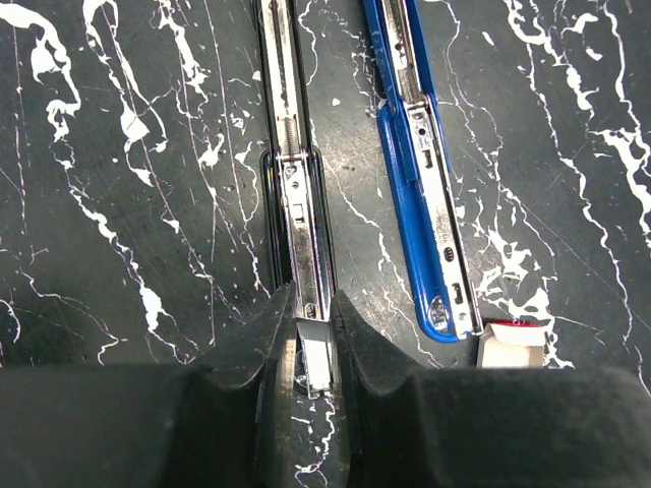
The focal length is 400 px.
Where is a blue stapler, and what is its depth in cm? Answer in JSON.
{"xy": [408, 121], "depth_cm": 21.8}
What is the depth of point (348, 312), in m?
0.113
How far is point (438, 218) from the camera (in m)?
0.224
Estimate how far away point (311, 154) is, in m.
0.217
